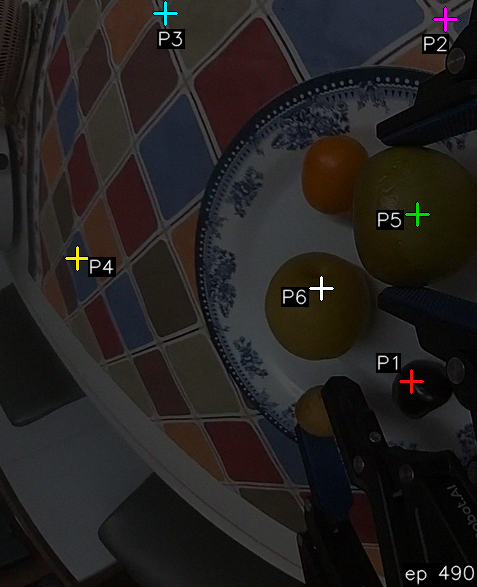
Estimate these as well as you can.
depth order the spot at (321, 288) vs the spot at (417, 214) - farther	The spot at (321, 288).
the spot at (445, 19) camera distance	4.2 inches.
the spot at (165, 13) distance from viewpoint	8.4 inches.
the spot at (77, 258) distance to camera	16.1 inches.
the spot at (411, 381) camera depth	5.9 inches.
